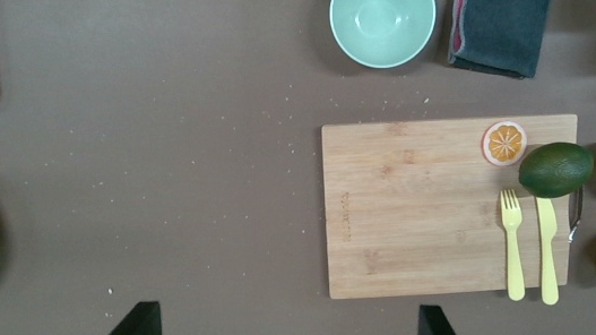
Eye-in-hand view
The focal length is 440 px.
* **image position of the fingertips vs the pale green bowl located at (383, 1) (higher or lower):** lower
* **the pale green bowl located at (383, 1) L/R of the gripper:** right
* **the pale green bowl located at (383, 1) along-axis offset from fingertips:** 15.1 in
